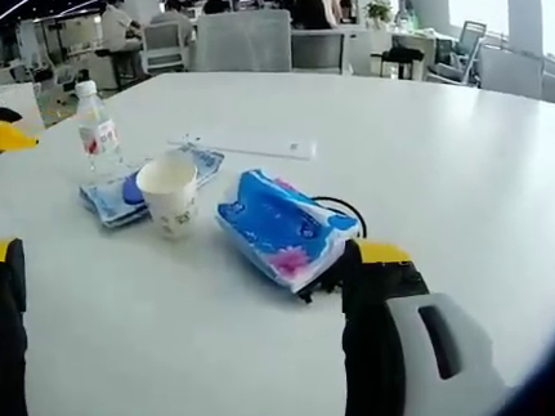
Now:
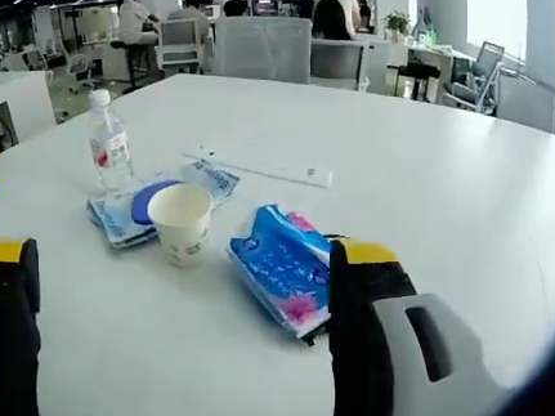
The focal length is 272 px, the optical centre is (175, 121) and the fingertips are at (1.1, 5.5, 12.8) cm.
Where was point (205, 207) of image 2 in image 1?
[190, 175]
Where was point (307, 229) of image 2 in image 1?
[292, 191]
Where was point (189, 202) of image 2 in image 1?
[174, 169]
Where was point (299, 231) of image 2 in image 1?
[283, 190]
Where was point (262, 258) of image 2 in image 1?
[249, 219]
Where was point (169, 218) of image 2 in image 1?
[156, 185]
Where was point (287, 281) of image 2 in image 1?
[276, 237]
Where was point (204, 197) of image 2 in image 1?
[188, 166]
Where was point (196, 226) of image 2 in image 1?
[182, 192]
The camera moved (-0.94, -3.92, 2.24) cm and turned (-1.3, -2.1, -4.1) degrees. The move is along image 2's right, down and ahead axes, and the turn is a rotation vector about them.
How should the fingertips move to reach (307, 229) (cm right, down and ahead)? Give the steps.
In image 1: (292, 191)
Lens distortion: too large to triangulate
Depth ≈ 28.8 cm
Right of the camera ≈ 16.2 cm
Down from the camera ≈ 13.3 cm
Offset = (right, down, depth) - fingertips = (16.2, 13.3, 28.8) - (1.1, 5.5, 12.8) = (15.1, 7.8, 16.0) cm
If I closed now, would that point be between the fingertips? no
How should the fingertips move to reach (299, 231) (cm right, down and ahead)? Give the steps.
In image 1: (283, 190)
Lens distortion: too large to triangulate
Depth ≈ 24.7 cm
Right of the camera ≈ 12.9 cm
Down from the camera ≈ 11.4 cm
Offset = (right, down, depth) - fingertips = (12.9, 11.4, 24.7) - (1.1, 5.5, 12.8) = (11.8, 5.9, 11.9) cm
If I closed now, would that point be between the fingertips? no
